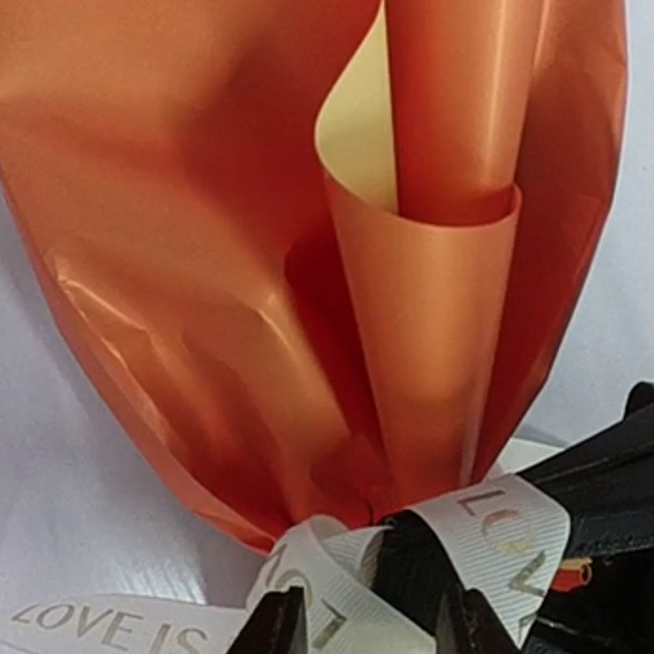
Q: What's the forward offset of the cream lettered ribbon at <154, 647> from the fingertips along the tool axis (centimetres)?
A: Around 0.8 centimetres to go.
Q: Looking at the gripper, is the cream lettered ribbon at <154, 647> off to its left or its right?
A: Going by the photo, left.
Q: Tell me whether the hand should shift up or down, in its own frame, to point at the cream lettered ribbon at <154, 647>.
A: It's down in the gripper's frame.
